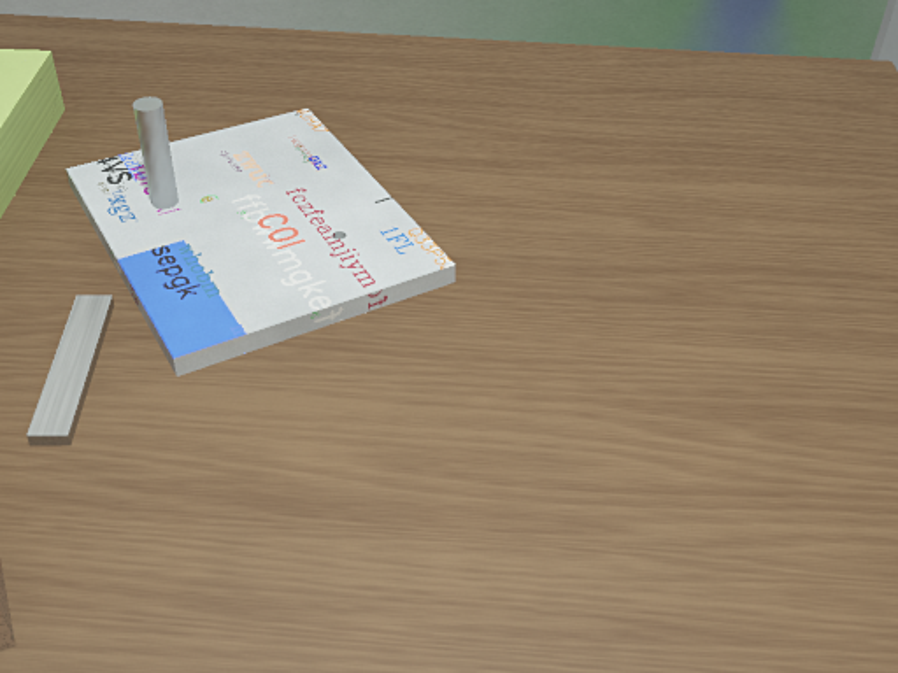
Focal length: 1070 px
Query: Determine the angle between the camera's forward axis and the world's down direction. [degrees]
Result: 49°
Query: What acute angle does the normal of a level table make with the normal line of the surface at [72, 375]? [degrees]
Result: 0°
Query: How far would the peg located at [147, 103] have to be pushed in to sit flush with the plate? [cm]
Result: 4.2 cm
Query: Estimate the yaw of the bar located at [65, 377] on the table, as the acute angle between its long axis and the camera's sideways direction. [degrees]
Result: 88°
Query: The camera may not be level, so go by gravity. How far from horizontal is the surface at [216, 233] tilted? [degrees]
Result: 0°
